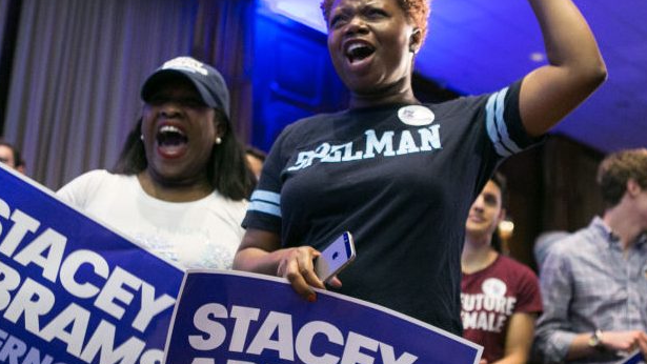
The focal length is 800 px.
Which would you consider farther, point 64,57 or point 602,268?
point 64,57

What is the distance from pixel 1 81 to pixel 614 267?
15.7ft

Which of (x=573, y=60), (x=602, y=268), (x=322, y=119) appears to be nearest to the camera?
(x=573, y=60)

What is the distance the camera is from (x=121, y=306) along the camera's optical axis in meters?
1.50

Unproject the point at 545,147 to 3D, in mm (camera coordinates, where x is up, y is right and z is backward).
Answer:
(447, 2879, -10224)

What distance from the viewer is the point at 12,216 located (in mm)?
1527

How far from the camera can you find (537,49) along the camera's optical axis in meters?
7.79

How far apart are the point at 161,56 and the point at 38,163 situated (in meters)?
1.41

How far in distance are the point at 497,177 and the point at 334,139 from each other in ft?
6.66

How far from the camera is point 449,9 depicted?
7.12m

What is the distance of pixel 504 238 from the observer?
3.55 meters

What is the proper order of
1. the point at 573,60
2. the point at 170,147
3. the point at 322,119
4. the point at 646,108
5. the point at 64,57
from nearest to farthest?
the point at 573,60
the point at 322,119
the point at 170,147
the point at 64,57
the point at 646,108

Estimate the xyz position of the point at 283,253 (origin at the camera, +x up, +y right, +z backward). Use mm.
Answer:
(-108, -60, -1230)

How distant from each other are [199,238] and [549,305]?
1.54 m

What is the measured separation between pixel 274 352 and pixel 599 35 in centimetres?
669

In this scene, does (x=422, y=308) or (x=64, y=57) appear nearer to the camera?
(x=422, y=308)

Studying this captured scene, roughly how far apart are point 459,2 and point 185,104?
5.44 m

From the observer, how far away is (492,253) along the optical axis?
303cm

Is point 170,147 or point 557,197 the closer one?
point 170,147

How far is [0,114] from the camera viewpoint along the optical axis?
600cm

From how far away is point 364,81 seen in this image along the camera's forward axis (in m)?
1.36

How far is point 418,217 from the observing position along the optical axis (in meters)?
1.20

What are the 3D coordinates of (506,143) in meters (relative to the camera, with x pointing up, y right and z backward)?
(0.06, 0.28, -1.22)
